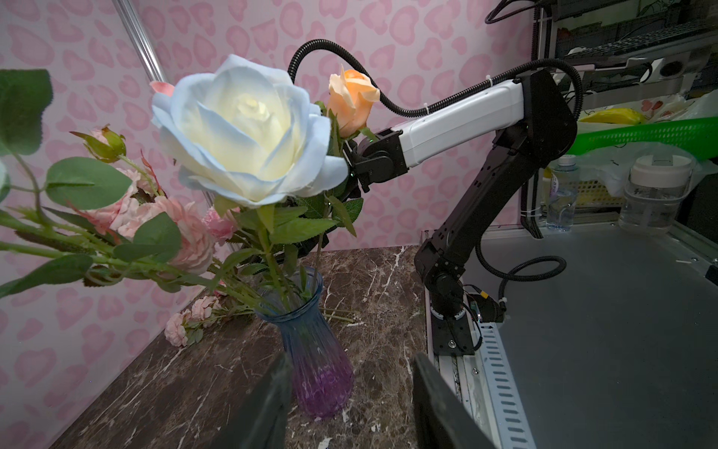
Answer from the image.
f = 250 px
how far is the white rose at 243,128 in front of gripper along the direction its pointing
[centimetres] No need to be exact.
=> Ignoring sideways offset, the white rose at 243,128 is ahead of the fingertips along the gripper's axis by 5cm.
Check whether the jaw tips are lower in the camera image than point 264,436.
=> No.
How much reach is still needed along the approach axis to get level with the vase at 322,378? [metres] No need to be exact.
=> The forward offset of the vase at 322,378 from the gripper's fingertips along the tool axis is 0.18m.
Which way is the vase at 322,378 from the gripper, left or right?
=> Aligning the TCP with the vase at 322,378 requires a shift to the left.
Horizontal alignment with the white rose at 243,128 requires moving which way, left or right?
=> From the hand's current position, the white rose at 243,128 is to the left.
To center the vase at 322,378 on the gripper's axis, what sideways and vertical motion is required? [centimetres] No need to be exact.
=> To line the gripper up with the vase at 322,378 in its own frame, it should move 4cm to the left and 28cm down.
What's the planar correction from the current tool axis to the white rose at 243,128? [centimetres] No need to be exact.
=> The alignment correction needed for the white rose at 243,128 in the gripper frame is 5cm to the left and 7cm up.
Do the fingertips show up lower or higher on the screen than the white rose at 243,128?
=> In the picture, the fingertips appear lower than the white rose at 243,128.
